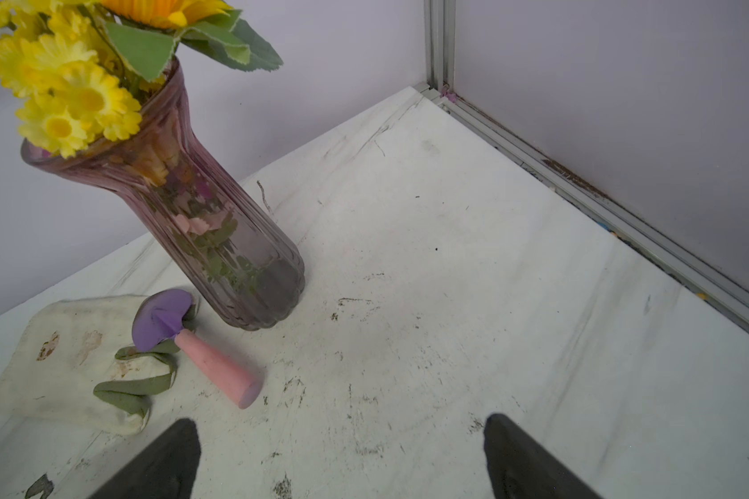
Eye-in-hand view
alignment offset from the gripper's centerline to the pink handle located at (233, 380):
Left by 9.0 centimetres, then down by 12.4 centimetres
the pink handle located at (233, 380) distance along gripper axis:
13.3 centimetres
